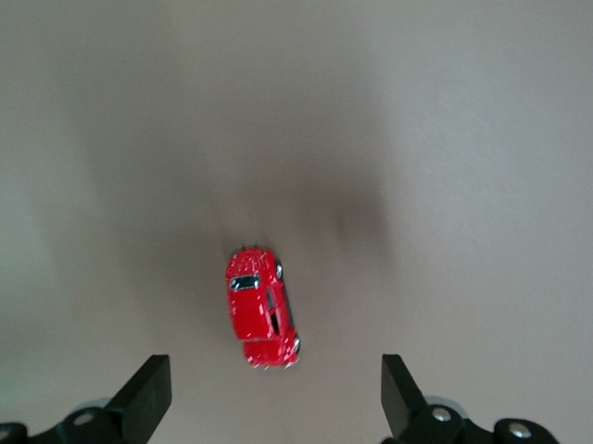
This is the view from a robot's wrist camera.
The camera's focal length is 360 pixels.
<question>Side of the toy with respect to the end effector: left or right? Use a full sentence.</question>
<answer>Measured against the claw, the toy lies left.</answer>
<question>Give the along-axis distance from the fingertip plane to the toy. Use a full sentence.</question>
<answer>The approach-axis offset between the TCP and the toy is 6.2 centimeters.</answer>
